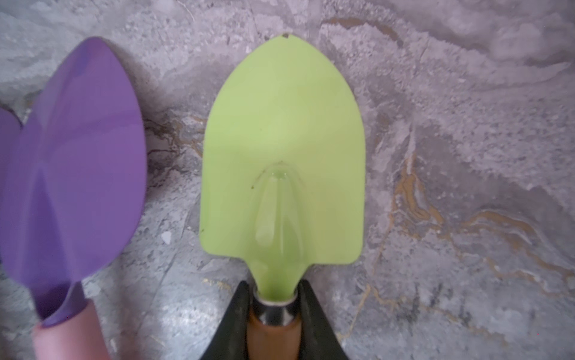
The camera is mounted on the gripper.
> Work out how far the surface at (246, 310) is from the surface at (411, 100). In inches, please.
4.6 inches
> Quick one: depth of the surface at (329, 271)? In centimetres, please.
10.1 centimetres
